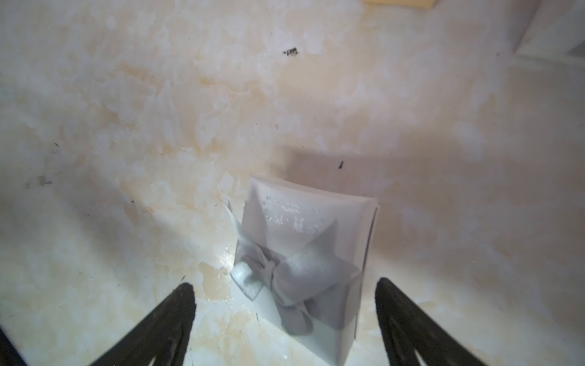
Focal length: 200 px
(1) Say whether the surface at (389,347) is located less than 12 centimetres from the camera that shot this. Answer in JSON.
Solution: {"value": true}
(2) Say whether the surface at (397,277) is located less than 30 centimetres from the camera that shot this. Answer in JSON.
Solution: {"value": true}
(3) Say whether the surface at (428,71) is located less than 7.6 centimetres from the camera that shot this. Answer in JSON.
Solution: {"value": false}
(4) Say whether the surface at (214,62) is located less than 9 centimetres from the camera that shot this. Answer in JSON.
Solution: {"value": false}
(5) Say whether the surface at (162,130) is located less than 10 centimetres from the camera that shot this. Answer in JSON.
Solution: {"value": false}
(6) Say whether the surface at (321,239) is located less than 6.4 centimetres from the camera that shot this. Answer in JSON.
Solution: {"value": false}
